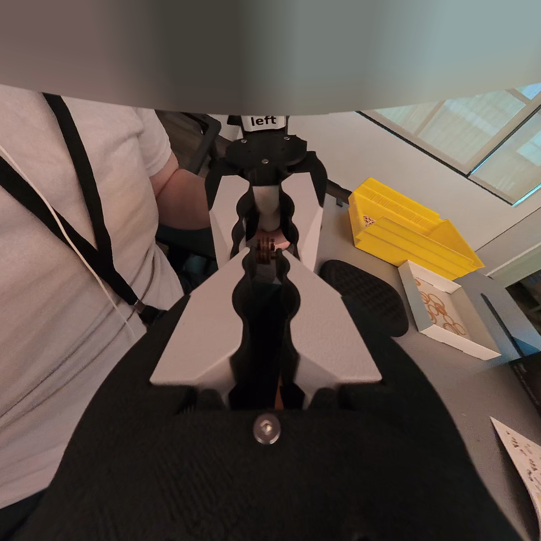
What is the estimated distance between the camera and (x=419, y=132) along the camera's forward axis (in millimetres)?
2384

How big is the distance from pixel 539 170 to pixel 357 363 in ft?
12.542

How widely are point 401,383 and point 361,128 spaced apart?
2935 millimetres

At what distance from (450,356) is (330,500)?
0.529 metres

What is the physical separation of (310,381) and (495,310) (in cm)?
84.7

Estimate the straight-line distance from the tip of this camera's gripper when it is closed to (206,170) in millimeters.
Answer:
2001

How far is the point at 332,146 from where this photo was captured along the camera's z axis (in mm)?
2542

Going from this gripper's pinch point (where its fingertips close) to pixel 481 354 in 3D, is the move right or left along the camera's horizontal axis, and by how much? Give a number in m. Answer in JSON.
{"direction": "right", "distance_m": 0.420}

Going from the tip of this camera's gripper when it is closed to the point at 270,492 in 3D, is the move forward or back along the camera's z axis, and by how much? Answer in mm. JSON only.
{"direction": "back", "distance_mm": 112}

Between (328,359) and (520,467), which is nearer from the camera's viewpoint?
(328,359)

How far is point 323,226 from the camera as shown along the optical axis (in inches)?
21.99

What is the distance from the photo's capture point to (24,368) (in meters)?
0.151

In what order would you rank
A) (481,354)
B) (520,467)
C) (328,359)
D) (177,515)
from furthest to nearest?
(481,354)
(520,467)
(328,359)
(177,515)

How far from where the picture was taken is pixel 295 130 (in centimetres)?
249.1

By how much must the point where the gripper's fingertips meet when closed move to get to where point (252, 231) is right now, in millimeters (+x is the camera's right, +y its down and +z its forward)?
(-15, -23, 57)

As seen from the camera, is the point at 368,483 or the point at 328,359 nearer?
the point at 368,483

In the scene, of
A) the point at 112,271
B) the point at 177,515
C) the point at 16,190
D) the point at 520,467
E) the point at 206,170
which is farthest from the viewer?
the point at 206,170

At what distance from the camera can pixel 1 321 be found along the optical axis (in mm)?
135

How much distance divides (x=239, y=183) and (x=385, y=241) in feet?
1.463

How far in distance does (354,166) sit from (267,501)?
3043 mm

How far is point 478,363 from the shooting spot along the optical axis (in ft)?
1.480

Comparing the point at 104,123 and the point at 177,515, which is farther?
the point at 104,123

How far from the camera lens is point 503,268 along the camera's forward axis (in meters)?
2.811

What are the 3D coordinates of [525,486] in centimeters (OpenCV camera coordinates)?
(35.2, 29.8, 31.4)

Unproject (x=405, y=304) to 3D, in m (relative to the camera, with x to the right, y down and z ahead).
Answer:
(0.290, 0.072, 0.486)

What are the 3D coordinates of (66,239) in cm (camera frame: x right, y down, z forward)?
(-14.8, -2.3, 16.4)

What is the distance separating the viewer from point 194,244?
1.653 ft
